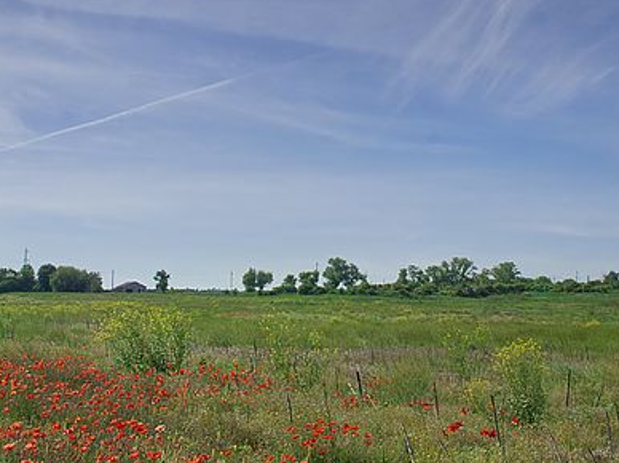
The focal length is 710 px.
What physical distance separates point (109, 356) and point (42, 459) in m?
12.5

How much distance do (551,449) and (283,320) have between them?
27.5 m

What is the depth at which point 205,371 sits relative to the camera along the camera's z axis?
15.6 meters

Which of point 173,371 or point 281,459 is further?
point 173,371

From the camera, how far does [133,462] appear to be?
683cm

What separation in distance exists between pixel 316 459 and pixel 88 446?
300cm

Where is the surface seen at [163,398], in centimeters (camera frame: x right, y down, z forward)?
(-216, 242, 1080)

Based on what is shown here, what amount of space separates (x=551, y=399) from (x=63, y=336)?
17728 millimetres

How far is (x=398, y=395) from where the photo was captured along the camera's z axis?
1540 centimetres

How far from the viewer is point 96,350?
68.5ft

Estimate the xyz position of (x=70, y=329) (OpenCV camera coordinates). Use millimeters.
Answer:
(-9604, 3859, 29054)

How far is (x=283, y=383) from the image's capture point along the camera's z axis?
15.3 metres

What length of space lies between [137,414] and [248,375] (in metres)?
5.24

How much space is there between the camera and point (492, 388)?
14.8 m

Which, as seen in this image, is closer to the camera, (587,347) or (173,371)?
(173,371)

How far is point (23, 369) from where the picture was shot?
1255 centimetres

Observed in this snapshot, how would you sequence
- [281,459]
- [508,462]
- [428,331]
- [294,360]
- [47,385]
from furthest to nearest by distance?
[428,331], [294,360], [47,385], [508,462], [281,459]

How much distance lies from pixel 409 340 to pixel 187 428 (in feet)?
66.0

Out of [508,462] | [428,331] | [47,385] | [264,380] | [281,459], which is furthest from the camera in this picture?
[428,331]

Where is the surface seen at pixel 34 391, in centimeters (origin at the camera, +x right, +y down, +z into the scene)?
(-399, 229, 1058)

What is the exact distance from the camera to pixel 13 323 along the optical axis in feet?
98.4

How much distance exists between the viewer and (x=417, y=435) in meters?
10.6
